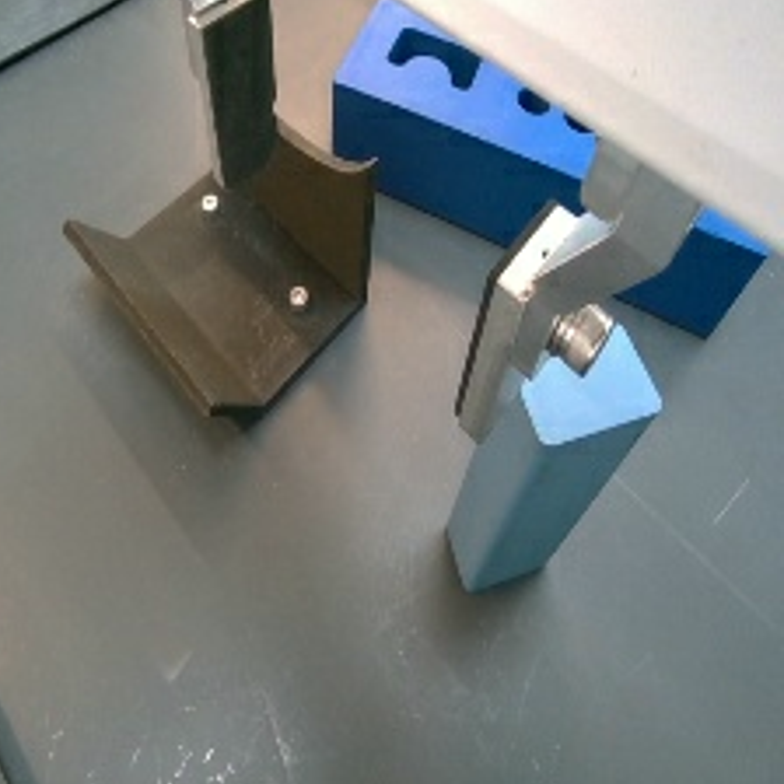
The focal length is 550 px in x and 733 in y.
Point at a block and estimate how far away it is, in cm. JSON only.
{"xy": [523, 491], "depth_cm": 17.4}
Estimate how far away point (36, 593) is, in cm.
23.5
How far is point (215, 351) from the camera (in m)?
0.277
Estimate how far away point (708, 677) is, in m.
0.222
